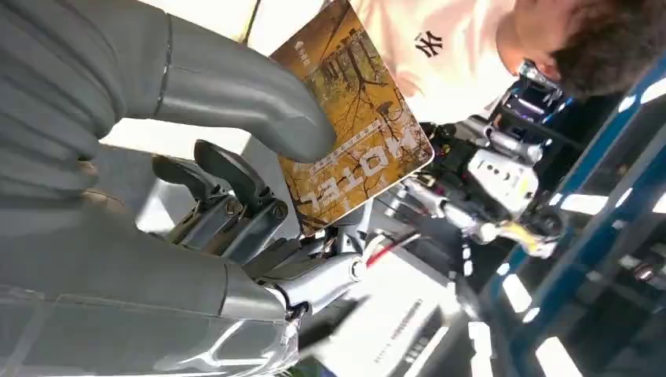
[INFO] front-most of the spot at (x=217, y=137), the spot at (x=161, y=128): The spot at (x=161, y=128)
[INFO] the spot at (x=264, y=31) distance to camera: 52.4 cm
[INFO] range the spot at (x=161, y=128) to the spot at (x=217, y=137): 10.5 cm
